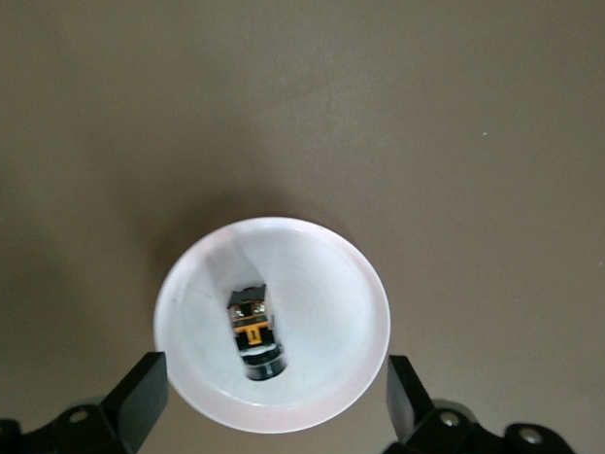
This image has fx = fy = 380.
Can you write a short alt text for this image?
A gripper reaches toward a round dish holding one small item.

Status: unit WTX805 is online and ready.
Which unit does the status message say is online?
WTX805

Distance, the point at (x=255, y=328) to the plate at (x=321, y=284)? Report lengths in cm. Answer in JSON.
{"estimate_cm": 6.3}

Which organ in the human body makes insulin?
The pancreas

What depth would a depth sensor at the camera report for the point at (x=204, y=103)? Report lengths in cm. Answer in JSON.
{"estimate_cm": 27.2}

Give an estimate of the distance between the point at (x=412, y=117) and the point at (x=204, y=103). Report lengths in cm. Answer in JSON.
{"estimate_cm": 15.4}

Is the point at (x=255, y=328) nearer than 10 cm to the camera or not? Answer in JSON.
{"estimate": false}

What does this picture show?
A small black and orange object sits in a round, pale dish on a plain brownish surface, with two dark gripper fingers at the bottom edge.

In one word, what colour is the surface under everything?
Brown

